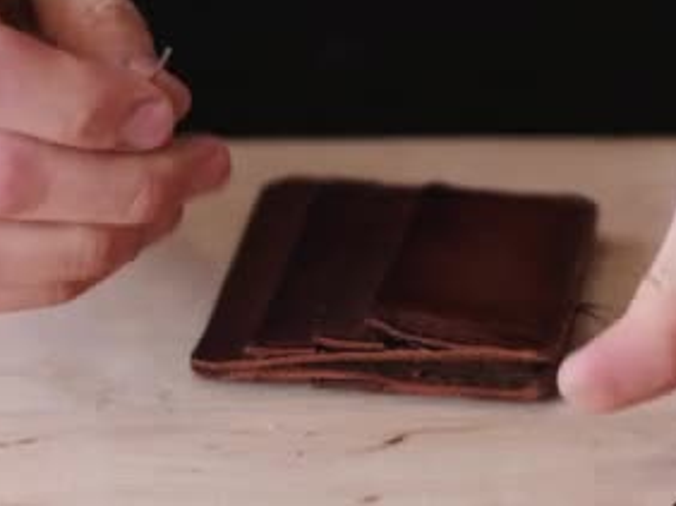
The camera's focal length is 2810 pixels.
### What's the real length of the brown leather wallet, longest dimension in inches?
4in

